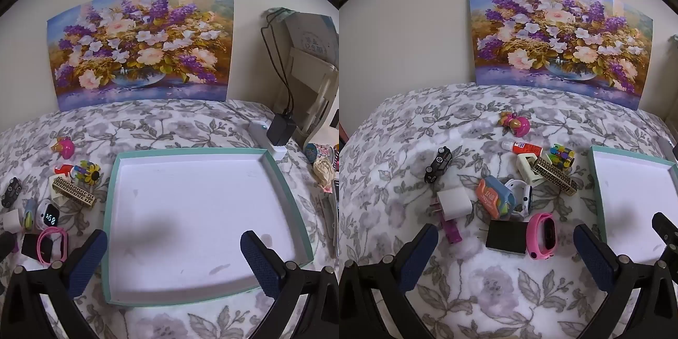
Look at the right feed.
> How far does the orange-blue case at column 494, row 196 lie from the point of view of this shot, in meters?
0.203 m
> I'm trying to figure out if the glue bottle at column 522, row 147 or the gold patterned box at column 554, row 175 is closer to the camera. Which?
The gold patterned box
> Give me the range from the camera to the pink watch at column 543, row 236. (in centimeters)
20.7 cm
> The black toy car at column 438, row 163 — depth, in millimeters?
255 mm
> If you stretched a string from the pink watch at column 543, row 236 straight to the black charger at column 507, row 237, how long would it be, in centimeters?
5.7 cm
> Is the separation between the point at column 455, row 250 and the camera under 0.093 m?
No
